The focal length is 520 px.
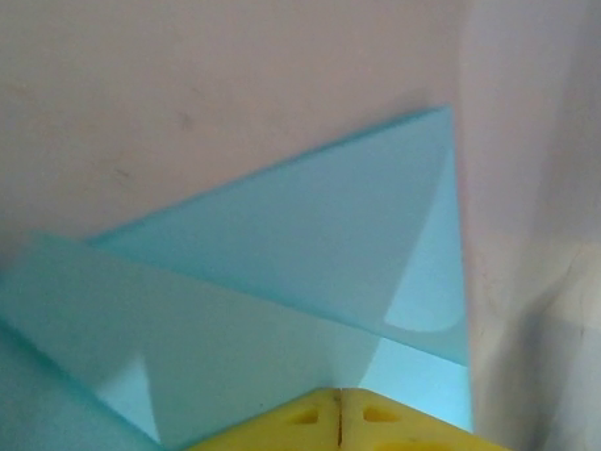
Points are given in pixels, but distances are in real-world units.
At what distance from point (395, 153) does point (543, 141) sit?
0.072 m

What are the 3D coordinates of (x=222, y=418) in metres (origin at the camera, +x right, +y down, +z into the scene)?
(-0.012, 0.030, 0.080)

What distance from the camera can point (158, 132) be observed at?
6.8 cm

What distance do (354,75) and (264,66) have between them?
0.066 ft

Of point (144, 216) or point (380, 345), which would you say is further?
point (380, 345)

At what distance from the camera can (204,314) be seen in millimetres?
76

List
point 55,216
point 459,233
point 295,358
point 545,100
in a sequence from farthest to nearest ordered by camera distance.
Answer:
point 545,100, point 459,233, point 295,358, point 55,216

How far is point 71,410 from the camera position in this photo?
0.064 meters

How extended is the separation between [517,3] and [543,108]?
0.107 ft

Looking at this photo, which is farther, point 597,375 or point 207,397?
point 597,375

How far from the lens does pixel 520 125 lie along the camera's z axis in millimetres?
137

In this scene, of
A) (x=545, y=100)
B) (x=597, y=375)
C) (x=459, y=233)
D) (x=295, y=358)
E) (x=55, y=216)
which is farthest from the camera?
(x=597, y=375)

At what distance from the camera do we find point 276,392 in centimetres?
8.7

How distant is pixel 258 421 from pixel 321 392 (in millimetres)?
14

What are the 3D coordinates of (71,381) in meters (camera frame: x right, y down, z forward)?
(-0.028, 0.019, 0.064)

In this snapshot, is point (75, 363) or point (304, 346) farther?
point (304, 346)

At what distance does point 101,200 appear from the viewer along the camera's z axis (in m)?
0.064

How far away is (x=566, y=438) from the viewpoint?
193 mm

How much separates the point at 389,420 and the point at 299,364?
1.9 cm

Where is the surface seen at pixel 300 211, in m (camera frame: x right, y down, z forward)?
(0.000, -0.002, 0.086)

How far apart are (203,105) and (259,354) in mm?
40

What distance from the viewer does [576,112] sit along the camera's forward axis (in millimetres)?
163

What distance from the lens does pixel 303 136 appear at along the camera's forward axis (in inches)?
3.33
